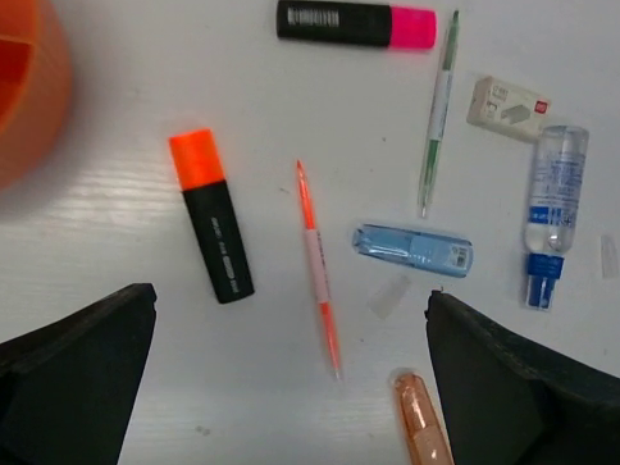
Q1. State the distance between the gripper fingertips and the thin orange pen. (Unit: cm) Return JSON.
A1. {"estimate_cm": 17.8}

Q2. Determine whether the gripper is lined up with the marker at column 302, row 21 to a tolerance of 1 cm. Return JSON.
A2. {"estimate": false}

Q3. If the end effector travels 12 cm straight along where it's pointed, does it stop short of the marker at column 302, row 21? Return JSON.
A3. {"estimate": true}

